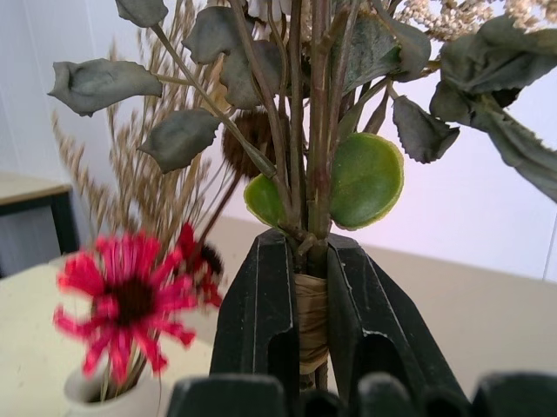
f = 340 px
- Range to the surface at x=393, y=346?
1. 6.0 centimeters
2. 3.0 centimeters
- 1. 6.0 centimeters
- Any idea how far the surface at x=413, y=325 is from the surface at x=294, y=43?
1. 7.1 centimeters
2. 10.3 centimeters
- 1. 7.1 centimeters
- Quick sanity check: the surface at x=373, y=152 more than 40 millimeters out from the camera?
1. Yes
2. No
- 1. Yes
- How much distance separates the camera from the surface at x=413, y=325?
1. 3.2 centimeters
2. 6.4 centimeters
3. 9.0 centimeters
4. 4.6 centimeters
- 2. 6.4 centimeters
